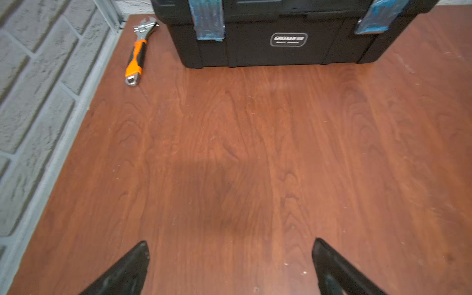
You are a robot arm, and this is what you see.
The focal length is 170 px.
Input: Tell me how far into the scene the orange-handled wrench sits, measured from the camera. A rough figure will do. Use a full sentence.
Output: The camera sees the orange-handled wrench at a depth of 0.37 meters.
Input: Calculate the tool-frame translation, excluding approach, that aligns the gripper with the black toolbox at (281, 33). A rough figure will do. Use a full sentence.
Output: The in-plane displacement from the gripper axis to the black toolbox at (281, 33) amounts to 0.08 meters to the right and 0.13 meters up.
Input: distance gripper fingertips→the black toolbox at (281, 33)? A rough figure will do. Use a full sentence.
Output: Measured at the fingertips, my distance to the black toolbox is 0.31 meters.
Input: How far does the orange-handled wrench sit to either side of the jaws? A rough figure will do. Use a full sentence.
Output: The lateral offset of the orange-handled wrench from the gripper fingertips is 0.21 meters to the left.
